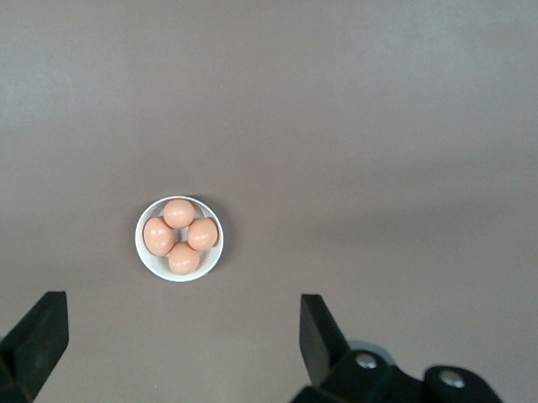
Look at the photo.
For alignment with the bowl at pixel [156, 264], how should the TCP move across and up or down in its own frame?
left: 6.3 cm; down: 13.0 cm
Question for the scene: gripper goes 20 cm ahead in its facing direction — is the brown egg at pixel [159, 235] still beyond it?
yes
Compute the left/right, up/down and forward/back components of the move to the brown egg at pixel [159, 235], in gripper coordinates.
left: 5.7 cm; down: 8.7 cm; forward: 36.1 cm
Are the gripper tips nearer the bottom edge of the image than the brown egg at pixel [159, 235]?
yes
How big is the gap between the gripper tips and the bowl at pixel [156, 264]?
39.7 cm
